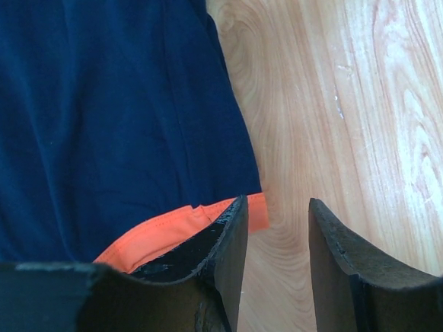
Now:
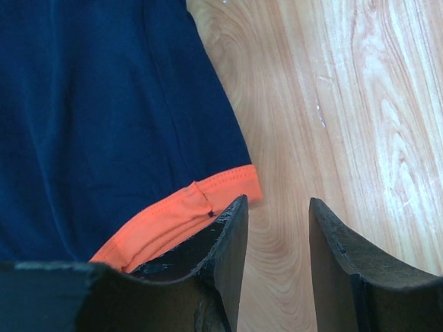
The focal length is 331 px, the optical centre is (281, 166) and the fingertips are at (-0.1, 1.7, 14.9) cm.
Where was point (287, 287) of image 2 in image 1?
[301, 284]
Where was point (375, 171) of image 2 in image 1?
[396, 166]
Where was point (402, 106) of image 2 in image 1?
[426, 96]
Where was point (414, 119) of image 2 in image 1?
[438, 110]
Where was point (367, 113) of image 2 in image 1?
[388, 104]
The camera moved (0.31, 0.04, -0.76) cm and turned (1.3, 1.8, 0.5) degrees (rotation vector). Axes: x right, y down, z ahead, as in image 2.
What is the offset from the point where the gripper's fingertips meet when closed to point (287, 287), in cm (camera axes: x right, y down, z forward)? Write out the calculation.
Same point in image 1: (301, 284)
Lens distortion: small
Without the rotation = (301, 284) rotated by (-1.3, -1.8, -0.5) degrees = (292, 292)
Shift in x = 292 - 287 = 5 px, too small to triangulate
Depth ≈ 19.9 cm
Right of the camera = (x - centre x) * depth / focal length = (287 - 281) * 19.9 / 331 = 0.4 cm
Down from the camera = (y - centre y) * depth / focal length = (287 - 166) * 19.9 / 331 = 7.3 cm
Offset = (right, down, depth) - fingertips = (0.4, 7.3, 19.9) - (-0.1, 1.7, 14.9) = (0.5, 5.6, 5.0) cm
Between the fingers? no
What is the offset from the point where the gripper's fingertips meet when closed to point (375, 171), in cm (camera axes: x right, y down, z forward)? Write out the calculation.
Same point in image 1: (396, 166)
Lens distortion: small
Without the rotation = (396, 166) rotated by (-1.3, -1.8, -0.5) degrees = (385, 173)
Shift in x = 385 - 375 = 10 px
Pixels from centre = 385 - 281 = 104 px
Depth = (focal length * move right - pixels from centre * move ahead) / shift = (331 * 0.31 - 104 * (-0.76)) / 10 = (102.61 - (-79.04)) / 10 = 181.65 / 10 = 18.2 cm
Right of the camera = (x - centre x) * depth / focal length = (375 - 281) * 18.2 / 331 = 5.2 cm
Down from the camera = (y - centre y) * depth / focal length = (171 - 166) * 18.2 / 331 = 0.3 cm
Offset = (right, down, depth) - fingertips = (5.2, 0.3, 18.2) - (-0.1, 1.7, 14.9) = (5.3, -1.4, 3.3) cm
Between the fingers? no
